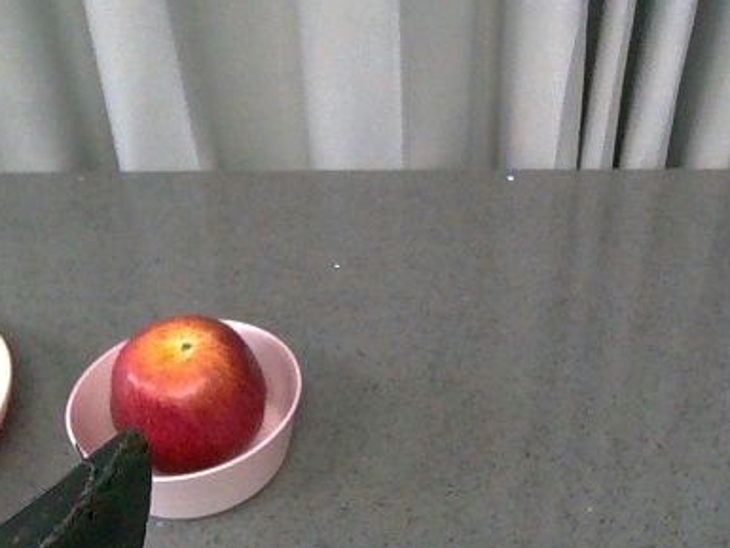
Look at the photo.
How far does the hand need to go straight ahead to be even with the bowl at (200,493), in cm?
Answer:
18.0 centimetres
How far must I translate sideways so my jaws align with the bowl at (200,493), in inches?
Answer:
left by 4.0 inches
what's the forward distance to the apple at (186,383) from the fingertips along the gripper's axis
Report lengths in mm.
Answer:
208 millimetres
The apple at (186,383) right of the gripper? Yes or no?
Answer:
no
